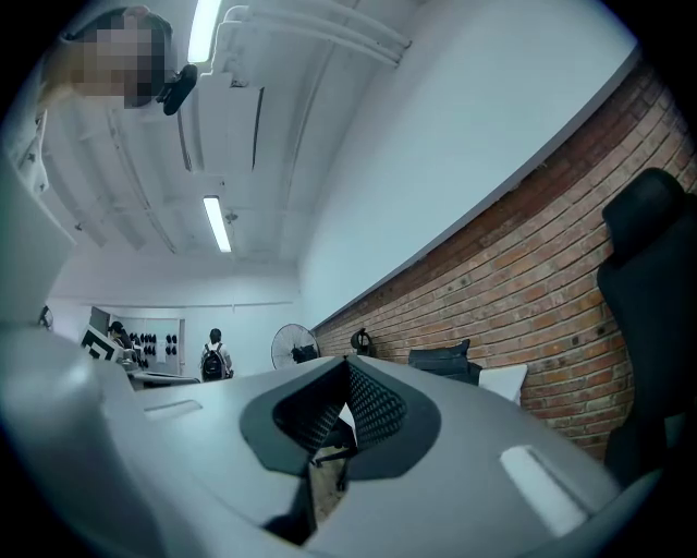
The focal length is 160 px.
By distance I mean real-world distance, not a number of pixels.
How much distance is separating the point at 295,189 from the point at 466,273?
2206 mm

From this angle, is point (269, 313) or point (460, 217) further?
point (269, 313)

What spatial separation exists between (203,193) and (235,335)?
2.436 meters

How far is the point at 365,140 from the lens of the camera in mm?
1155

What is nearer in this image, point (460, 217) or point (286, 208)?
point (460, 217)

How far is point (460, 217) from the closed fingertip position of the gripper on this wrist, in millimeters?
745

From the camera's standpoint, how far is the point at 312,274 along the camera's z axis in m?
2.606

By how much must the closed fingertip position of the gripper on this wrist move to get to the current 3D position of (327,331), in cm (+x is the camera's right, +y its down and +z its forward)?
(-32.5, 83.7, 240.8)

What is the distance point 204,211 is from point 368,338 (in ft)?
9.811

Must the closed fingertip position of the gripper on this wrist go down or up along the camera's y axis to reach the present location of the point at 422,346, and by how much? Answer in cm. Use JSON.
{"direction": "down", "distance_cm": 39.2}

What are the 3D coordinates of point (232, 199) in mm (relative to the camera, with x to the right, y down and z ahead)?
(-1631, -1069, 1916)

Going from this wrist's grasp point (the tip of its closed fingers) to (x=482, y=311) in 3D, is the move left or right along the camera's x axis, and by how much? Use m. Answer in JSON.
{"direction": "right", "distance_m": 0.631}

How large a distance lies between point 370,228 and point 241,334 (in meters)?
3.011

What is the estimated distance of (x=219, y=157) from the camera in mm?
1175

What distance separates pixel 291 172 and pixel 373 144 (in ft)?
3.945

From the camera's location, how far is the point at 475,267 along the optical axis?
664 millimetres

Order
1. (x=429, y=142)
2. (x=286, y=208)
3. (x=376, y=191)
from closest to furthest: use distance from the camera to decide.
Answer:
(x=429, y=142) → (x=376, y=191) → (x=286, y=208)

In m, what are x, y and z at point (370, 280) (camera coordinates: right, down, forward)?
(0.167, 0.036, 1.203)

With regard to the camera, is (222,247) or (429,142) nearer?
(429,142)

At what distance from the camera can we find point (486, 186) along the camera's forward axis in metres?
0.473

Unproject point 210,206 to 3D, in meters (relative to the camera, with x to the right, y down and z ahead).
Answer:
(-1.746, -0.880, 1.635)

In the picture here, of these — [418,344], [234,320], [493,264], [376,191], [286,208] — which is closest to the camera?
[493,264]

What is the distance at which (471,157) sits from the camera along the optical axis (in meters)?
0.497

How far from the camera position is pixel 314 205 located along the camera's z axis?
2.378m

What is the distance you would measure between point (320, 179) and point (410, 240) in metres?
1.723

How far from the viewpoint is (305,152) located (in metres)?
1.603

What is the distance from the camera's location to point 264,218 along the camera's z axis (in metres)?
2.380
